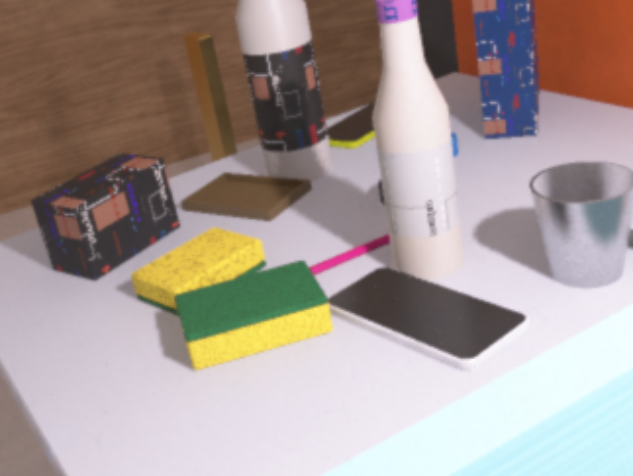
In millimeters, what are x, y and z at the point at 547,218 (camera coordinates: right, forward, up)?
(174, 681, 15)

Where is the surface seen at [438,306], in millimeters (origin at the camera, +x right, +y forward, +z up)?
(93, 694, -53)

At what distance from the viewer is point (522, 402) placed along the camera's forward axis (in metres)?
0.228

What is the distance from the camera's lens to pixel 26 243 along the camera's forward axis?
0.964 m

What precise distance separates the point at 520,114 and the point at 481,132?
0.059 meters

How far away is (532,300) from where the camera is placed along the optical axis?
0.695 meters

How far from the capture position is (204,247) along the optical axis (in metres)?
0.812

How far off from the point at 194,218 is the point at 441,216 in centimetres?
32.1

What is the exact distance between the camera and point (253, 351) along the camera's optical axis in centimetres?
68.6

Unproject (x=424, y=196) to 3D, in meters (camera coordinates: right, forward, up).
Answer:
(0.086, 0.716, 0.033)

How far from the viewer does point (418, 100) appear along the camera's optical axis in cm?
68.8

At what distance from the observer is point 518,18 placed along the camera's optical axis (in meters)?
0.943

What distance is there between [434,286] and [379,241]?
4.11 inches

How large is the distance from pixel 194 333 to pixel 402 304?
16.5 centimetres

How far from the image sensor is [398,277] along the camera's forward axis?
29.33 inches

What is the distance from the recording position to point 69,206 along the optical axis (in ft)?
2.687
